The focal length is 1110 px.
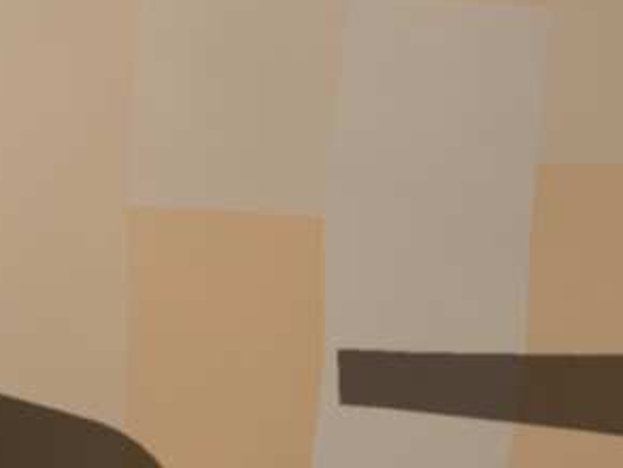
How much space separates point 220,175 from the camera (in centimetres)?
25.9

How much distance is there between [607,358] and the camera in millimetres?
265

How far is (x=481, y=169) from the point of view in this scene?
10.13 inches

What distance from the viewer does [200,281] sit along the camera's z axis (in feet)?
0.864

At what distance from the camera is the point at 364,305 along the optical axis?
26.4cm
